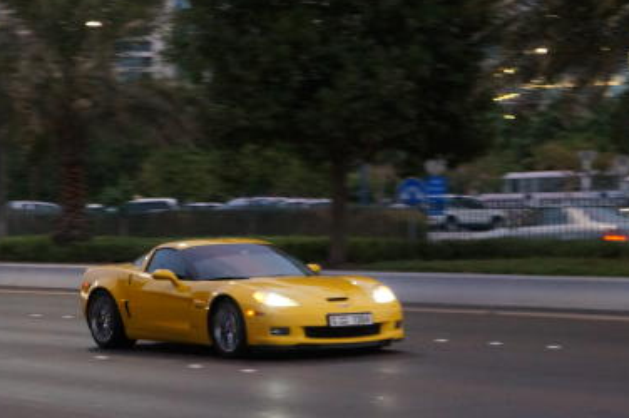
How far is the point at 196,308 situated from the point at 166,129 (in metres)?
22.2

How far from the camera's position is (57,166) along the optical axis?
41.3 meters

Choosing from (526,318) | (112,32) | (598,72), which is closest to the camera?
(526,318)

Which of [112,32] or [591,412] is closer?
[591,412]

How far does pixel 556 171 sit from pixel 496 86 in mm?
49030

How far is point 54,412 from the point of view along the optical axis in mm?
11646

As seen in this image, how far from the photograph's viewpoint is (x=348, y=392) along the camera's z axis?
12321 mm

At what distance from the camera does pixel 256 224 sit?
128ft

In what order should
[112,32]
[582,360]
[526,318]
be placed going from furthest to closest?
[112,32]
[526,318]
[582,360]

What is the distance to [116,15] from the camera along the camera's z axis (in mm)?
37243

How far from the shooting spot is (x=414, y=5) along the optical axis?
98.6 ft

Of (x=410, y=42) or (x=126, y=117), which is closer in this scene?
(x=410, y=42)

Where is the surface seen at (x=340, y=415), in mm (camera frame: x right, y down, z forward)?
(199, 1586, 10947)

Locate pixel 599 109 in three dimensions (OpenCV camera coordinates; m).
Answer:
(5.67, -1.98, 28.39)

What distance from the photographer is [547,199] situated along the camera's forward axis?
30918mm

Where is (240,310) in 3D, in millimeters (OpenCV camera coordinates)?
(-776, 1055, 14925)

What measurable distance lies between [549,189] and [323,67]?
43.3m

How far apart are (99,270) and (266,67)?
13317 mm

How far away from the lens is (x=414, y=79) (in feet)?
99.4

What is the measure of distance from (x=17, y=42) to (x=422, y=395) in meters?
27.5

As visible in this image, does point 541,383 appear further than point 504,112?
No

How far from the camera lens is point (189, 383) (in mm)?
13285

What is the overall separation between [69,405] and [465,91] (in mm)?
20556
